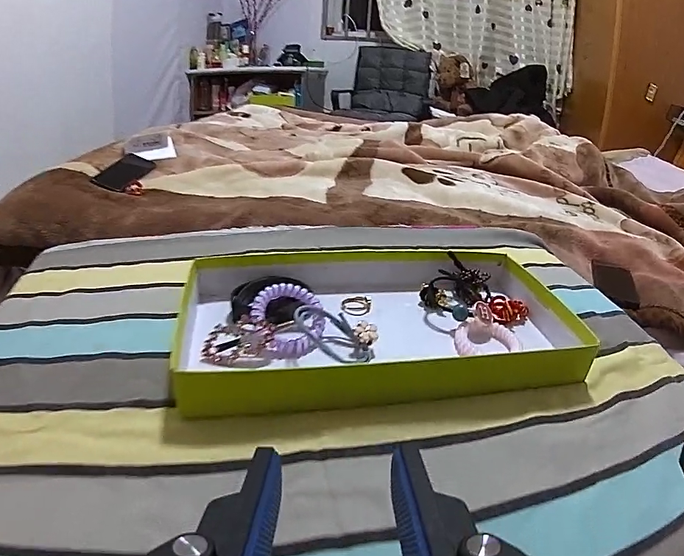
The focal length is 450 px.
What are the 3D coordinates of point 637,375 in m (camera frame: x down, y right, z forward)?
(0.068, 0.233, 0.295)

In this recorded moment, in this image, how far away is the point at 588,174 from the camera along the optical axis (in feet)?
4.007

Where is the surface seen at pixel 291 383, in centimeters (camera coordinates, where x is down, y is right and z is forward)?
(5.5, -2.7, 23.4)

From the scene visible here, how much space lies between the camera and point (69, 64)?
4.809 ft

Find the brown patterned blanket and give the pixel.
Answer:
(413,167)

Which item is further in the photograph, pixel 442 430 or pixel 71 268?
pixel 71 268

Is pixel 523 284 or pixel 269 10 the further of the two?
pixel 269 10

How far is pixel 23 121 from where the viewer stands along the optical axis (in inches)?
51.47

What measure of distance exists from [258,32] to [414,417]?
2.934m

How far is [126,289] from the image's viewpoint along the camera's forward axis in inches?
14.21

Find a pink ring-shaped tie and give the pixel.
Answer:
(484, 342)

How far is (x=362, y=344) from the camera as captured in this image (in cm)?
29.5

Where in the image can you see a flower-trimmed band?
[359, 336]

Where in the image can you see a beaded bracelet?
[231, 344]

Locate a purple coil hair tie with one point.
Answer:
(287,300)

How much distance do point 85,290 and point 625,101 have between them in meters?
2.120

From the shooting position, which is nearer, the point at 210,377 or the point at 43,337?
the point at 210,377

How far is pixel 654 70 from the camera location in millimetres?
1516

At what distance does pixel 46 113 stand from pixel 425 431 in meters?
1.838

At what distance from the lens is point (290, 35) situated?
101.72 inches

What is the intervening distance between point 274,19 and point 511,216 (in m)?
2.443

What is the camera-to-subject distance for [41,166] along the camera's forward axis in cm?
145.4
